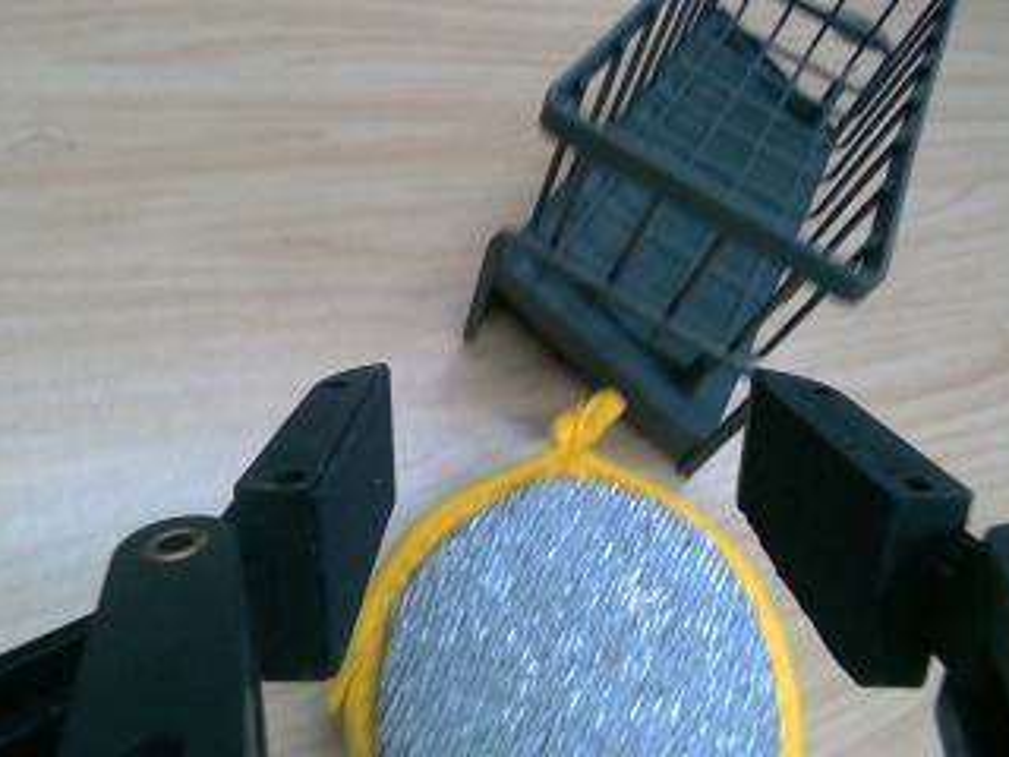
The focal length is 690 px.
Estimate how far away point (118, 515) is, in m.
0.189
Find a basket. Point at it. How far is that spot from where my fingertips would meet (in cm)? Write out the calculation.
Where the fingertips would meet: at (563, 424), depth ~ 11.4 cm
Basket: at (733, 115), depth ~ 30.2 cm
Ahead = object depth - fingertip depth = 30.2 - 11.4 = 18.8 cm
Right of the fingertips ~ 9.1 cm
Down from the fingertips ~ -12.4 cm
Distance = sqrt(ahead**2 + right**2 + down**2) = sqrt(18.8**2 + 9.1**2 + (-12.4)**2) = 24.3 cm
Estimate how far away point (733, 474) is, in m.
0.244
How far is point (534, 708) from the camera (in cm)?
15.8
